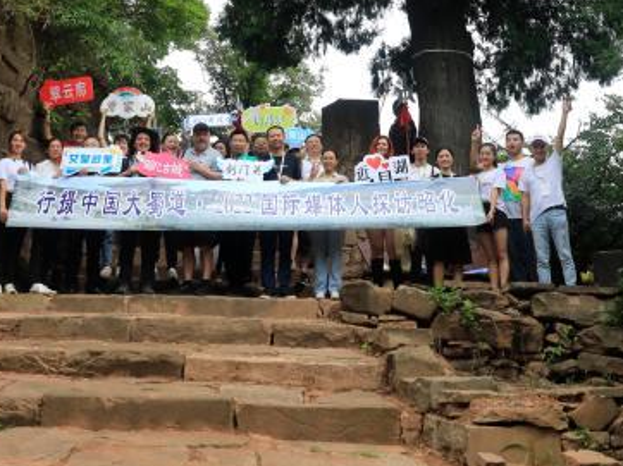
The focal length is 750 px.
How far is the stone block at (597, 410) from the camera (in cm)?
435.5
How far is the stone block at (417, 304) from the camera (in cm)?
572.7
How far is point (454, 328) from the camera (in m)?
5.529
